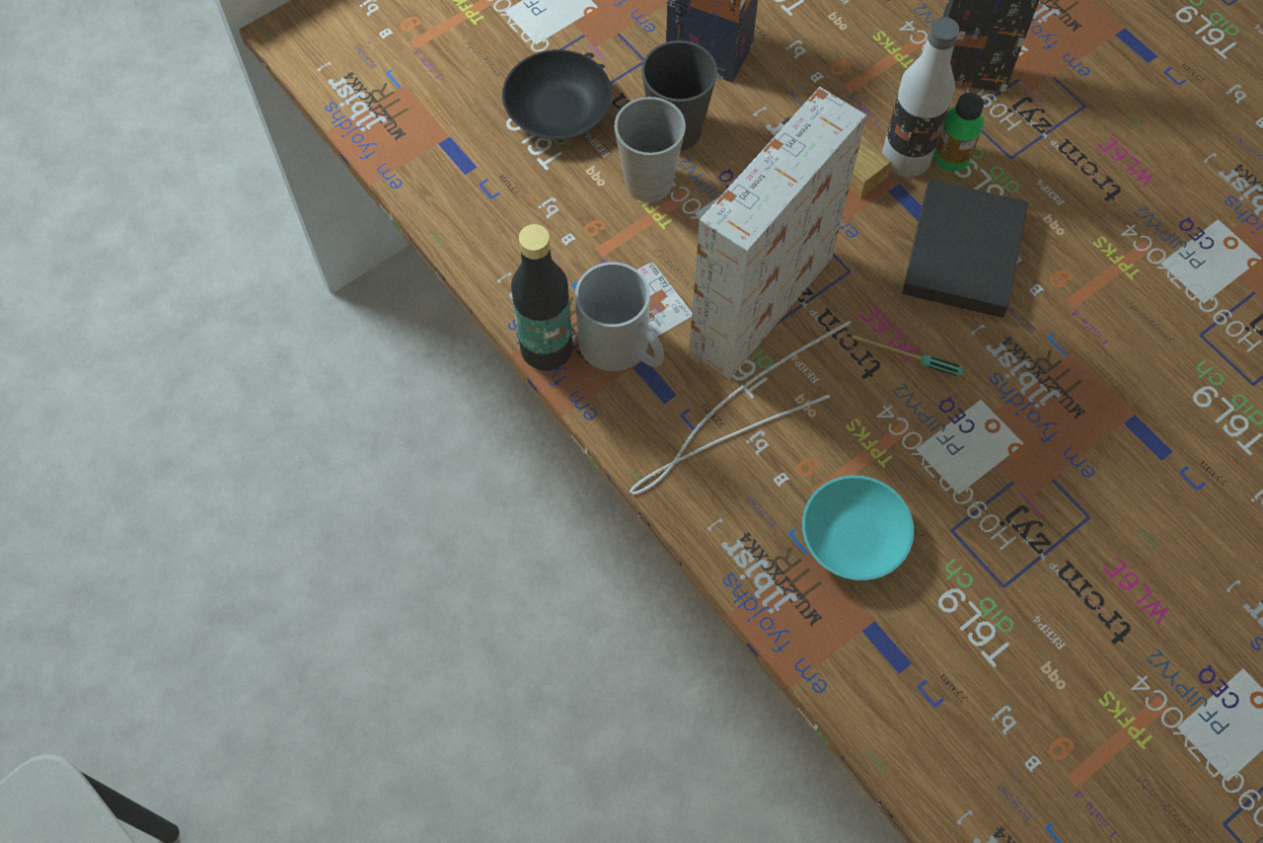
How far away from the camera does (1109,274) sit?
1651mm

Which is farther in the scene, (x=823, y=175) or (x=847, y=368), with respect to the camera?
(x=847, y=368)

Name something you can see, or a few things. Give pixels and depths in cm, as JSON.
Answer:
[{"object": "box", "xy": [965, 248], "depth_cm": 163.6}, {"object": "bowl", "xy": [857, 527], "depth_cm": 151.4}]

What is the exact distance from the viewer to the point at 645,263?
1.657 m

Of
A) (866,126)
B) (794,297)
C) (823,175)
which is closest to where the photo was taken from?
(823,175)

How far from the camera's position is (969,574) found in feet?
4.907

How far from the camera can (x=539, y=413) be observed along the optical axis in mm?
2303

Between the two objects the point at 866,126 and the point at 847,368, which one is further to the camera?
the point at 866,126

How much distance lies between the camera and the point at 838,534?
151.1 cm

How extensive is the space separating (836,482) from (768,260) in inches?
10.06

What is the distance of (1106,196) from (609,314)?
616mm

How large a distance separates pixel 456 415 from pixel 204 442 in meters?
0.405

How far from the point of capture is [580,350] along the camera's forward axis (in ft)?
5.270

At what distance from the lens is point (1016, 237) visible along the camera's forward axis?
1.642m

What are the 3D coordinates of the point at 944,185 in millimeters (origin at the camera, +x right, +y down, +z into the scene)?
(369, -279, 1673)

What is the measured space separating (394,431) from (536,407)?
232mm

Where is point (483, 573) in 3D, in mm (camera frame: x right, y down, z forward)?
(-228, 234, 2188)

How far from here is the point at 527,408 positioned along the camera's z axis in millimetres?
2307
